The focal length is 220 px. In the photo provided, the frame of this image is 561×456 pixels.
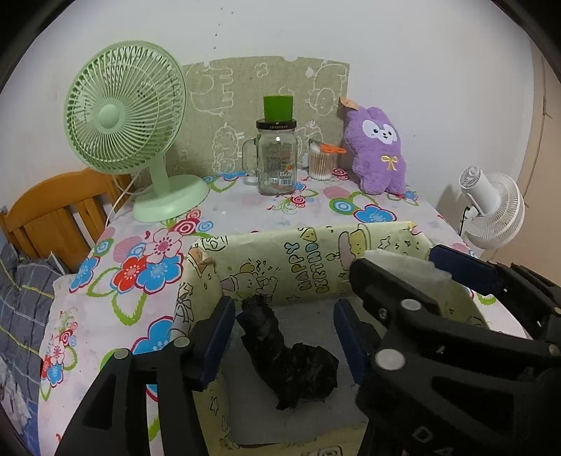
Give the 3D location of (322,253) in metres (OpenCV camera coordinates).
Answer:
(0.032, 0.006, 0.174)

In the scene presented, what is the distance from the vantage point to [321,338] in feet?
0.618

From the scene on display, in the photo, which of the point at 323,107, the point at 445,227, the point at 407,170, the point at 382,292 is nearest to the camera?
the point at 382,292

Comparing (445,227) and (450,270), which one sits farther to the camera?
(445,227)

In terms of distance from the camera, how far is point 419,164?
0.545 m

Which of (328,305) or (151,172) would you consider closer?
(328,305)

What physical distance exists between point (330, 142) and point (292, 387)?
0.518m

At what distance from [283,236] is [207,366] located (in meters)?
0.108

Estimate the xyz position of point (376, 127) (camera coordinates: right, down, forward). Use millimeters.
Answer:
(203, -257, 389)

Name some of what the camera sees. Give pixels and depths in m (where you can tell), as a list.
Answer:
- purple plush rabbit [377, 151]: 0.388 m
- glass jar [277, 158]
- crumpled black cloth [287, 354]: 0.139 m
- white fan [491, 207]
- wooden chair [59, 214]
- green fan [129, 129]: 0.207 m

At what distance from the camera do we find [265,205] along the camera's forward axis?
38.0 centimetres

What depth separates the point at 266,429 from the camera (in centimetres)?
12.6

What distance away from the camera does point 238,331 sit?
0.193 m

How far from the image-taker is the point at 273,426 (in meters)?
0.128

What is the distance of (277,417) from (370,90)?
624 millimetres

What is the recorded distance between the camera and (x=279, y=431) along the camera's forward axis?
12.5 cm

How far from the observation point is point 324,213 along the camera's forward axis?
35.9cm

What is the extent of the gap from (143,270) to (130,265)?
0.032 metres
